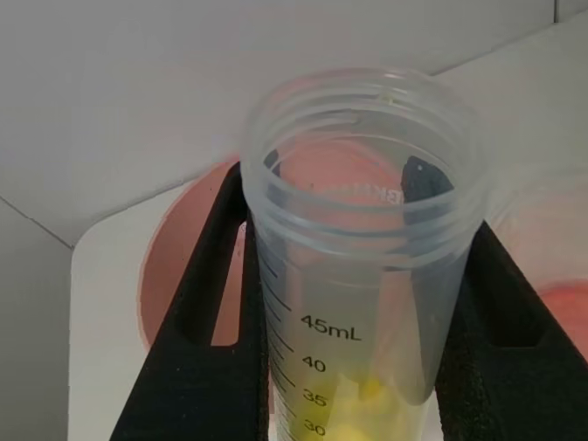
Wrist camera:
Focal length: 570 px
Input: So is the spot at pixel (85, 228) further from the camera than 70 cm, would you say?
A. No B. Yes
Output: A. No
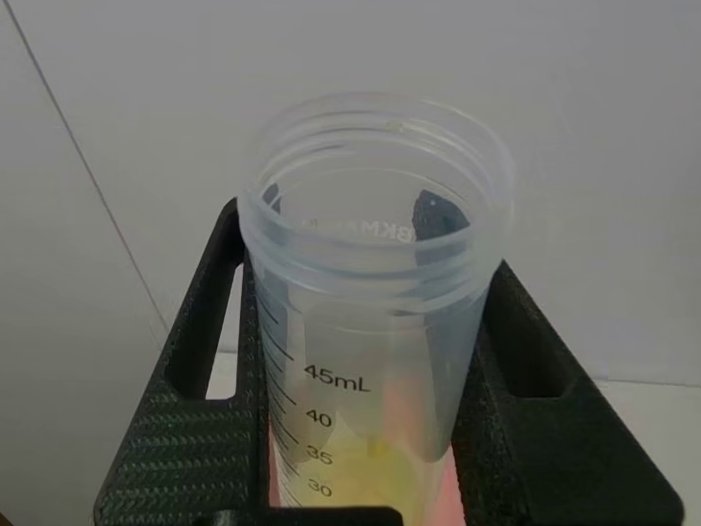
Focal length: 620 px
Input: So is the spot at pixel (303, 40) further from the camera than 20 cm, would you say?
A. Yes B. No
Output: A. Yes
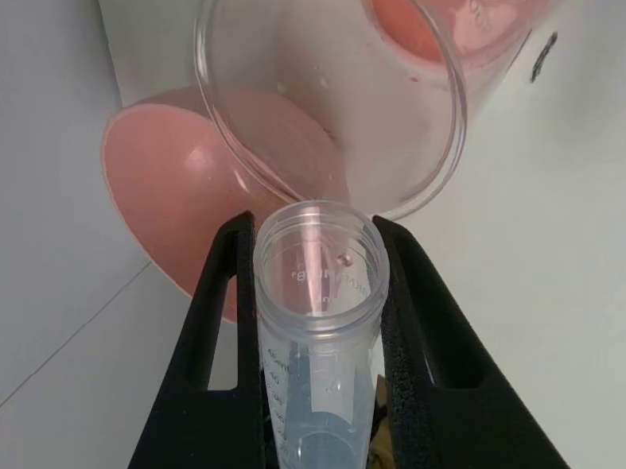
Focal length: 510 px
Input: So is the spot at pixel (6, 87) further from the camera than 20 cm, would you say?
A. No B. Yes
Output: B. Yes
